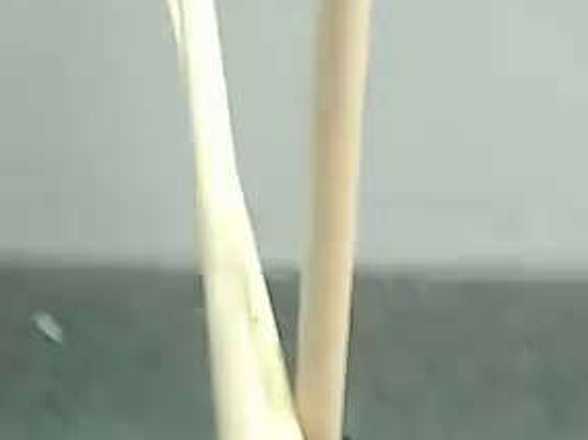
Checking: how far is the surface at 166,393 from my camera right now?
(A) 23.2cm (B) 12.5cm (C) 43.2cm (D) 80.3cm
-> (C) 43.2cm
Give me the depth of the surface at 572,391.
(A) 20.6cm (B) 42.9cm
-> (B) 42.9cm
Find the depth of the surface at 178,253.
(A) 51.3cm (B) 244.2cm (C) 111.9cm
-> (A) 51.3cm
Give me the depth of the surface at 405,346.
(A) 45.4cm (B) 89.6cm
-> (A) 45.4cm
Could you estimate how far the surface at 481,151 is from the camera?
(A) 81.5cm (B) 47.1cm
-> (B) 47.1cm
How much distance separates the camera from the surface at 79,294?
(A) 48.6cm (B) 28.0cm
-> (A) 48.6cm
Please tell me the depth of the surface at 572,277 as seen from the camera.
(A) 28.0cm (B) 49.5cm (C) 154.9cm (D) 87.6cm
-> (B) 49.5cm
